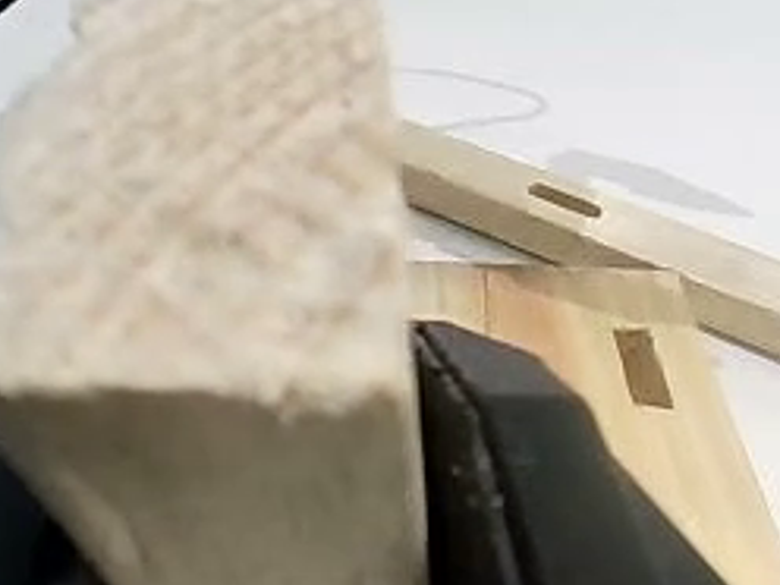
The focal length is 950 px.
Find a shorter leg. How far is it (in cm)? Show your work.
Location: (228, 426)
Opposite edges: (8, 456), (419, 430)
Size in pixels = sqrt((419 - 8)^2 + (456 - 430)^2) = 412 px
Real size: about 2.5 cm
Distance from the camera = focal length * real size / size in pixels = 950 * 2.5 / 412 = 5.8 cm
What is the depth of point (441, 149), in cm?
38.0
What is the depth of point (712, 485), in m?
0.287
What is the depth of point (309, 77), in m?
0.070
